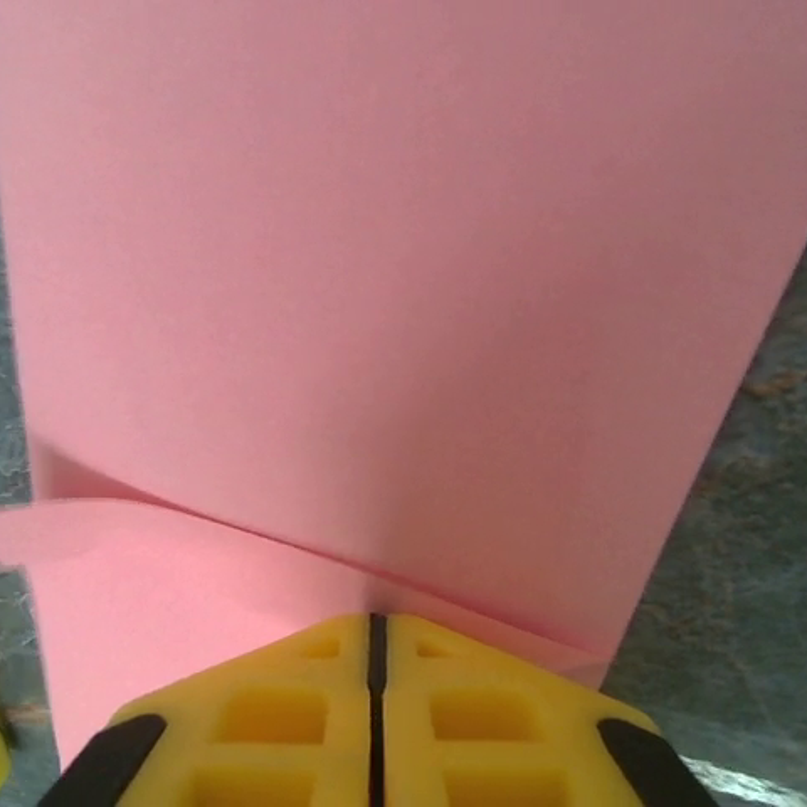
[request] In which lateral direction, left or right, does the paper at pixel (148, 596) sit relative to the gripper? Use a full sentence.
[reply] To grasp the paper at pixel (148, 596), the jaws have to slide left.
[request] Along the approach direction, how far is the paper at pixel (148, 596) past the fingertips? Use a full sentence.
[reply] Projected onto the approach axis, the distance from the fingertips to the paper at pixel (148, 596) comes to 2.0 cm.
